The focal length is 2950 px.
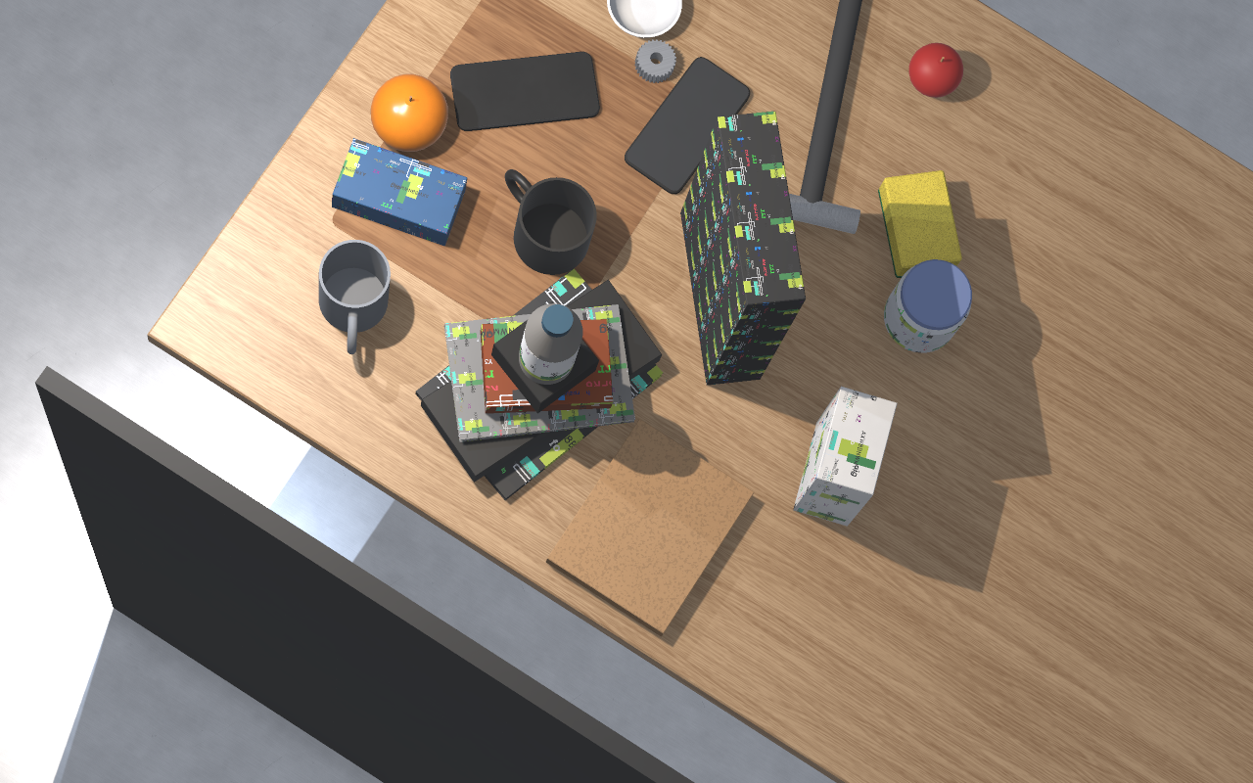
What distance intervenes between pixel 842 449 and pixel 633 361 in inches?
10.16

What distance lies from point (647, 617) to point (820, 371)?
1.101 feet

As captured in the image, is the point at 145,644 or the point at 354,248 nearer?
the point at 354,248

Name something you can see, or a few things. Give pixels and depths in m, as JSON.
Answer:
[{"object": "box", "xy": [398, 192], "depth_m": 3.130}, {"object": "mug", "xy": [551, 222], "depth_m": 3.182}]

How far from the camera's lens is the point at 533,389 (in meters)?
3.011

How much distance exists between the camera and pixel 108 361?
404.0 cm

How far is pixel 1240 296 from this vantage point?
127.85 inches

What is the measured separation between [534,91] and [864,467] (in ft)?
1.879

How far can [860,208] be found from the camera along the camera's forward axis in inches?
127.06

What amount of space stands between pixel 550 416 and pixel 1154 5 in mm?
1637

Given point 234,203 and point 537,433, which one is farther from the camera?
point 234,203

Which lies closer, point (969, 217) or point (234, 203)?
point (969, 217)

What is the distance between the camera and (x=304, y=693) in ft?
11.882

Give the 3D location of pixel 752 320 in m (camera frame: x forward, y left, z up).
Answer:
(2.924, -0.125, 0.070)

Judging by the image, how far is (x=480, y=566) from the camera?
4.021m

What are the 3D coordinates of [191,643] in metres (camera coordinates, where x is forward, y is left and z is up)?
(3.820, 0.563, -0.326)

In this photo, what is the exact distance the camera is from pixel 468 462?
3067mm

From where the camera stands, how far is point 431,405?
10.100 ft
